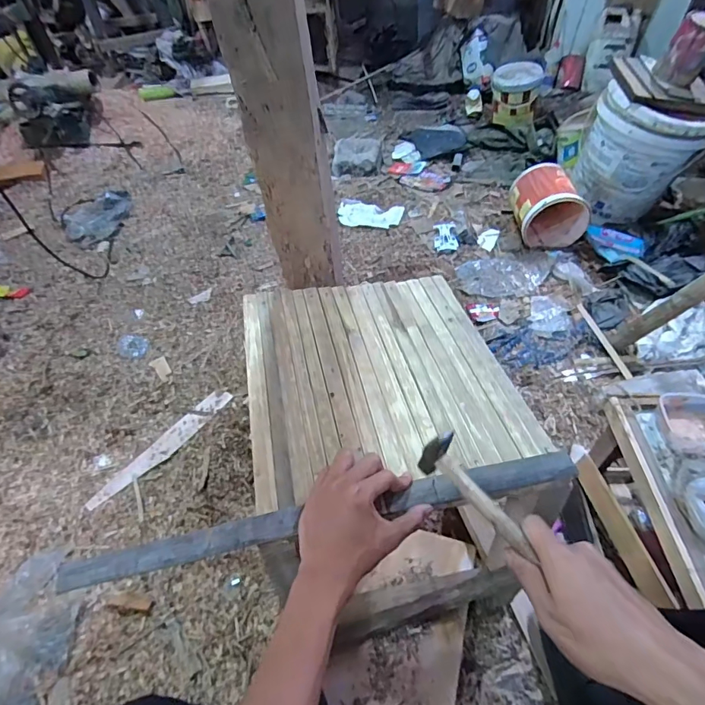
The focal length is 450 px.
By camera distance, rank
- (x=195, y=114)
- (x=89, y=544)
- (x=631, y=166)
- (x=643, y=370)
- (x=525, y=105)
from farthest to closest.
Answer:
(x=195, y=114) → (x=525, y=105) → (x=631, y=166) → (x=643, y=370) → (x=89, y=544)

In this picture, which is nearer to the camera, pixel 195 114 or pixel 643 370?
pixel 643 370

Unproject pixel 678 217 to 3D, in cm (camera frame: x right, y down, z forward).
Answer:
(97.8, -40.4, 135.6)

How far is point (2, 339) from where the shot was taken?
112.0cm

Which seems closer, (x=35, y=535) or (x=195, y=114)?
(x=35, y=535)

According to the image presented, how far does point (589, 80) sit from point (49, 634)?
250.2cm

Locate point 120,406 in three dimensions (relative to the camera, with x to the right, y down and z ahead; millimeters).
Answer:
(-520, 122, 1014)

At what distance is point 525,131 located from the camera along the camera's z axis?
1.651 metres

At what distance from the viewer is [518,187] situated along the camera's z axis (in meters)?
1.315

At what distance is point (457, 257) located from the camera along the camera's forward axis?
1.326 meters

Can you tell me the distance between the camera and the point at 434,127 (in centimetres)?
187.0

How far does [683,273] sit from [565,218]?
34.0 cm

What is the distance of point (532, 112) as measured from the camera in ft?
5.870

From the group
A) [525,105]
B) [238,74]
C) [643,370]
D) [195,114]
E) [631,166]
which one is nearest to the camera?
[238,74]

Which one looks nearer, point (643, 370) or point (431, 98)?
point (643, 370)

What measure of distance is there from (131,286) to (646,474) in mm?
1315

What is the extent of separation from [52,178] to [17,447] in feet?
4.107

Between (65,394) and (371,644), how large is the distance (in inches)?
33.43

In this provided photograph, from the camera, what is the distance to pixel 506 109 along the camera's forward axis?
1.835 m

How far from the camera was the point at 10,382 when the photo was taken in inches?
41.15

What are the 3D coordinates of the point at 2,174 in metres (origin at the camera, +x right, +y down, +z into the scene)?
(-1.403, -0.714, 1.813)

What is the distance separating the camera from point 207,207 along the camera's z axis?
157.7cm

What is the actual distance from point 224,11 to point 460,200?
113.8cm
